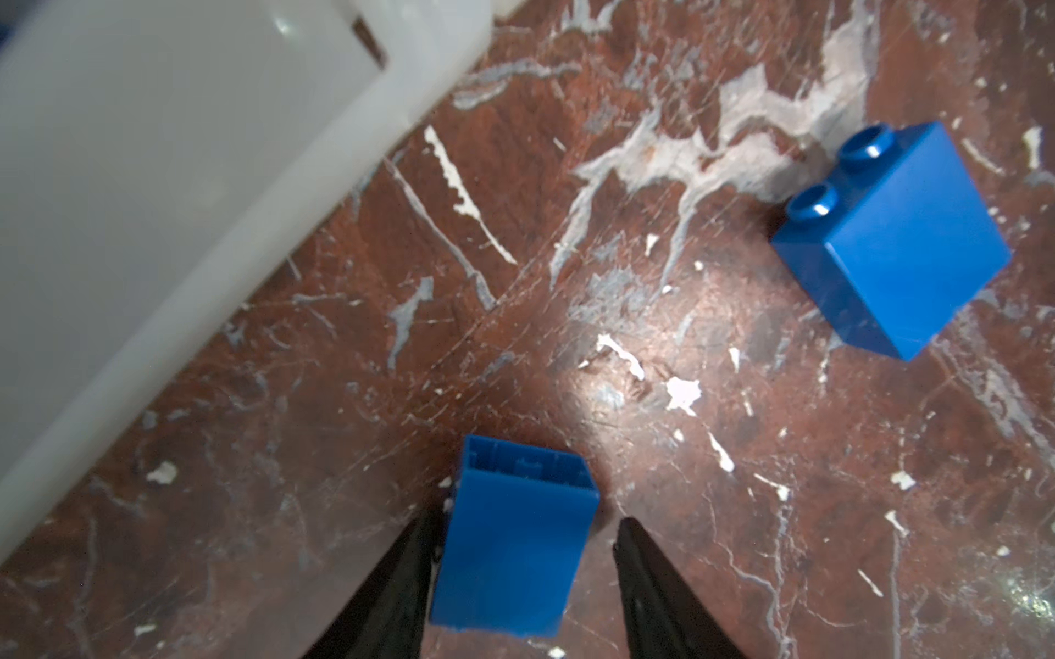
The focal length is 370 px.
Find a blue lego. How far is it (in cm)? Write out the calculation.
Pixel: (529, 497)
Opposite edges: (448, 527), (580, 554)
Span in the image = √((580 − 448)² + (554 − 527)²) = 135 px
Actual span ≈ 3.1 cm
Distance from the camera = focal length × actual span ÷ span in the image = 370 × 3.1 ÷ 135 = 8.5 cm
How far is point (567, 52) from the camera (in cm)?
7.8
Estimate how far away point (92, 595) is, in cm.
9.0
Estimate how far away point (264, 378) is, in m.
0.084
